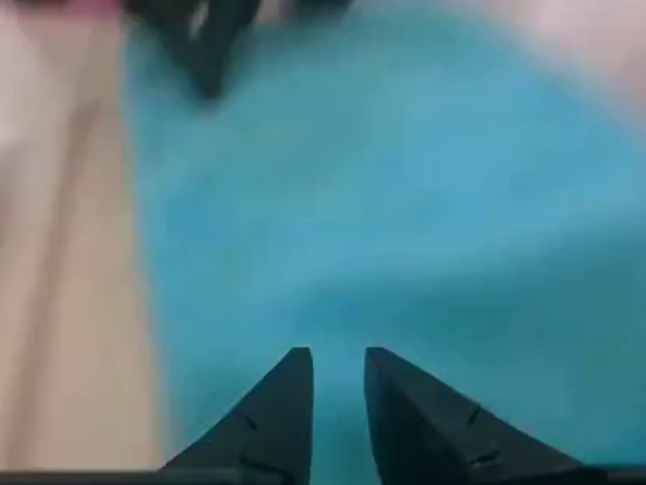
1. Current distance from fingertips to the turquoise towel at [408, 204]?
9.3cm
